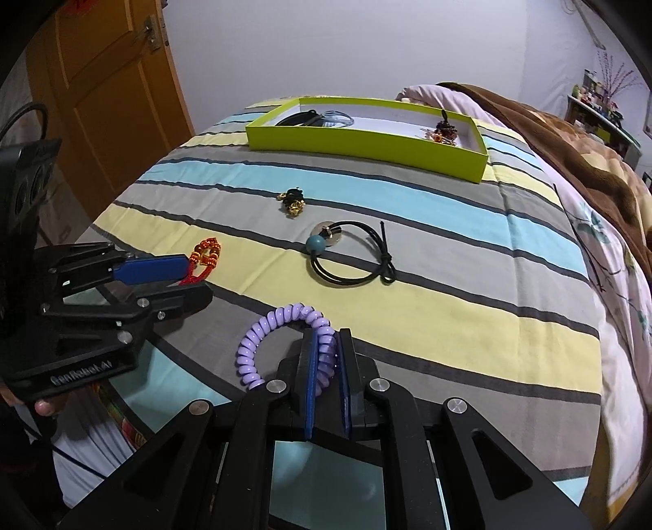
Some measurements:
**Question:** need distance the point at (362, 160) to the bedspread located at (448, 253)
No need to be exact. Say it as you would aloud.
**Answer:** one hundred forty-one millimetres

**Question:** Need the closer of the bedspread located at (448, 253) and the point at (484, 340) to the camera.
**Answer:** the point at (484, 340)

**Question:** Compute the depth of the lilac coil located at (258, 336) in camera coordinates. No need to be exact. Say it as you would aloud.
**Answer:** one hundred thirty millimetres

**Question:** Camera-to-point at (362, 160) range? No need to be exact. Say it as you would aloud.
**Answer:** two hundred forty-two millimetres

**Question:** What's the distance to the point at (280, 450) from the camera position? No need to be exact. Say it as you would aloud.
**Answer:** ninety-four millimetres

**Question:** the point at (333, 419) or the point at (430, 210) nearer to camera
**Answer:** the point at (333, 419)

**Question:** what depth is the point at (285, 486) at
No need to be exact. Say it as you would aloud.
**Answer:** eighty-three millimetres

**Question:** distance the point at (382, 208) and the lilac coil located at (258, 336)
No need to be exact. Say it as you would aloud.
**Answer:** one hundred thirty-three millimetres

